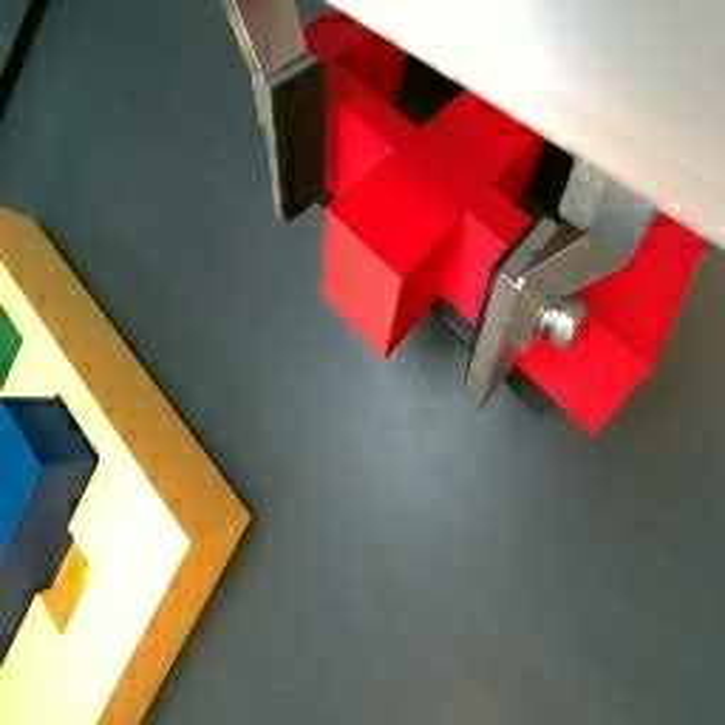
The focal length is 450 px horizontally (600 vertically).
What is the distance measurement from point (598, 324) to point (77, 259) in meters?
0.32

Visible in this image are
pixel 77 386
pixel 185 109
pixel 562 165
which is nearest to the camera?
pixel 562 165

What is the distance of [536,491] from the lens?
199mm

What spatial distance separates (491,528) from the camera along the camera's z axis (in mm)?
204

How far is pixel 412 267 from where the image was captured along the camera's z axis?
0.13 m

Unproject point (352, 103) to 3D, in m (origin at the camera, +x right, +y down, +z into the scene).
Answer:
(-0.001, -0.074, 0.167)

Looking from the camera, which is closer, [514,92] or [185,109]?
[514,92]

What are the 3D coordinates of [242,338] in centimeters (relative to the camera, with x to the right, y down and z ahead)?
(-6.4, -1.2, 25.3)

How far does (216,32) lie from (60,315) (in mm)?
157

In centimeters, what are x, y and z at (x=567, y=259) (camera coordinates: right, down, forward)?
(4.9, -1.8, 10.0)

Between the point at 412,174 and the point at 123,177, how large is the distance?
0.23 meters

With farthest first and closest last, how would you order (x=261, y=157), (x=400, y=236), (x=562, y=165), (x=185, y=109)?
1. (x=185, y=109)
2. (x=261, y=157)
3. (x=562, y=165)
4. (x=400, y=236)

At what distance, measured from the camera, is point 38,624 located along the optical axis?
0.731ft

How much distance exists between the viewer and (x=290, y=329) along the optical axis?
24.4 cm

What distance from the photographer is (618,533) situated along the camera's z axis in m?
0.19

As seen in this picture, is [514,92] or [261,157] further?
[261,157]

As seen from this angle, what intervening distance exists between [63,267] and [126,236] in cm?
4.5

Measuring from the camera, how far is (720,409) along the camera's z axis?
0.18 metres

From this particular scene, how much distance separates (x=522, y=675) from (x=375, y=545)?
0.258ft

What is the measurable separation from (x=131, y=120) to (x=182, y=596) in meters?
0.23

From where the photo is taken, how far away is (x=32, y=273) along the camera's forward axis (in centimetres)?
25.9

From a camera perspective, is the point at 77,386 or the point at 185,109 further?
the point at 185,109

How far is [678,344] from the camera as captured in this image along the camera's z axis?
0.18m
